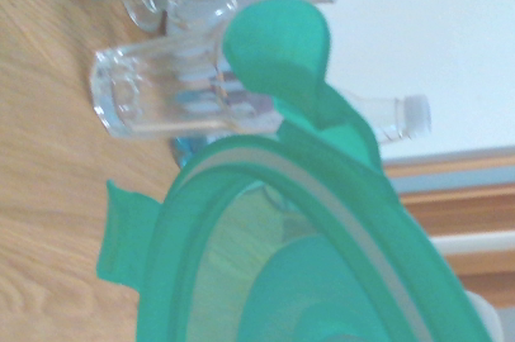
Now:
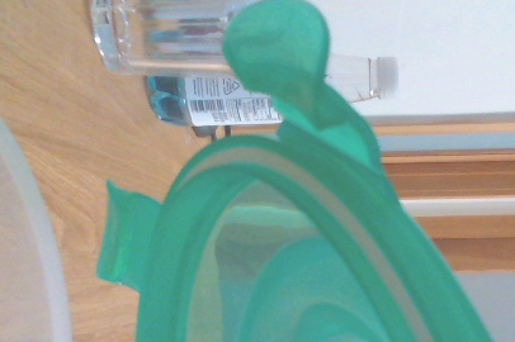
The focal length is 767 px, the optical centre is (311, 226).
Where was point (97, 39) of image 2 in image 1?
[98, 109]
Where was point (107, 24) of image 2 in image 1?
[109, 94]
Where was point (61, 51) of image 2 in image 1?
[45, 125]
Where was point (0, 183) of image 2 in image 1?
out of view
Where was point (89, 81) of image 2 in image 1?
[86, 150]
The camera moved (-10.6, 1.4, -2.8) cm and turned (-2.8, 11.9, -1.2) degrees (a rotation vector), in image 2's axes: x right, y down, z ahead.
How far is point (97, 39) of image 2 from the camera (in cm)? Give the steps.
In image 1: (98, 109)
Lens distortion: small
Corrected for the turn = (98, 109) rotated by (2.8, -11.9, 1.2) degrees = (-87, 52)
Shift in x = -87 - 97 = -184 px
Pixels from centre = -87 - 311 = -398 px
Depth = (focal length × move right - pixels from centre × move ahead) / shift = (767 × (-10.6) - (-398) × (-2.8)) / (-184) = (-8130.2 - 1114.4) / (-184) = -9244.6 / (-184) = 50.2 cm
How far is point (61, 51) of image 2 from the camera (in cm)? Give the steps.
In image 1: (45, 125)
Lens distortion: small
Corrected for the turn = (45, 125) rotated by (2.8, -11.9, 1.2) degrees = (-151, 66)
Shift in x = -151 - 61 = -212 px
Pixels from centre = -151 - 311 = -462 px
Depth = (focal length × move right - pixels from centre × move ahead) / shift = (767 × (-10.6) - (-462) × (-2.8)) / (-212) = (-8130.2 - 1293.6) / (-212) = -9423.8 / (-212) = 44.5 cm
